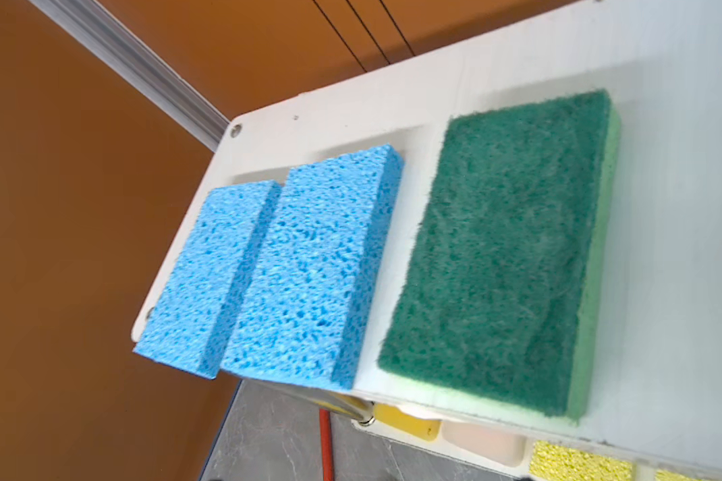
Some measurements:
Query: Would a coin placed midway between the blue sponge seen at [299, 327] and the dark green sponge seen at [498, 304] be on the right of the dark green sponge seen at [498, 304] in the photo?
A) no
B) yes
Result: A)
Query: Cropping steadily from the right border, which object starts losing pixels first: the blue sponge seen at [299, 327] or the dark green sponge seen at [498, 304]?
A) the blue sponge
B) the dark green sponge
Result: B)
